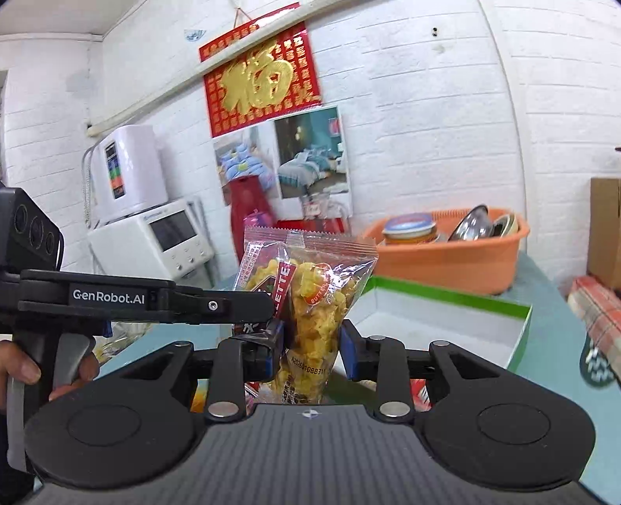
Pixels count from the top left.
Is the point at (491,93) set back farther from the camera than the red wall hanging at (262,73)?
No.
depth check: the point at (477,275) beyond the point at (210,333)?
No.
Which object lies further away from the lens, the point at (469,66) or the point at (206,62)? Reply in plain English.
I'd go with the point at (206,62).
